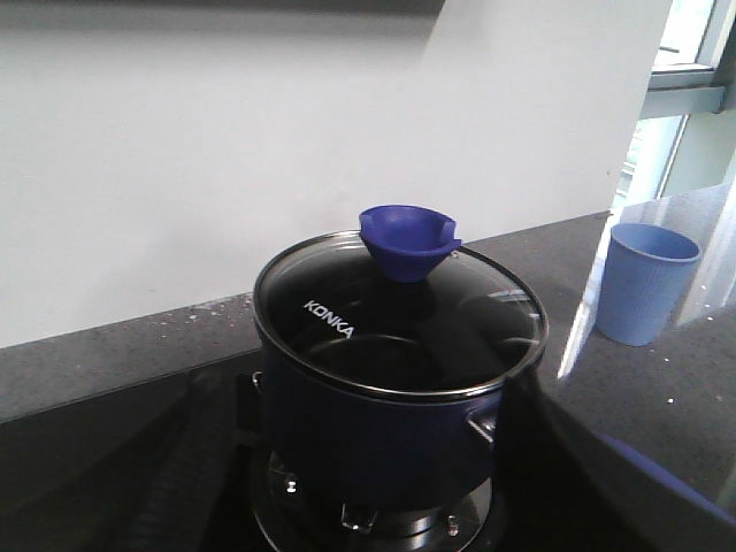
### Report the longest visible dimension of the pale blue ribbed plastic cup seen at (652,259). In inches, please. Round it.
The estimate for the length of the pale blue ribbed plastic cup seen at (652,259) is 5 in.

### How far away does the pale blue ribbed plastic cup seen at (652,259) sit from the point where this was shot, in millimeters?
Seen from the camera, the pale blue ribbed plastic cup seen at (652,259) lies at a depth of 519 mm.

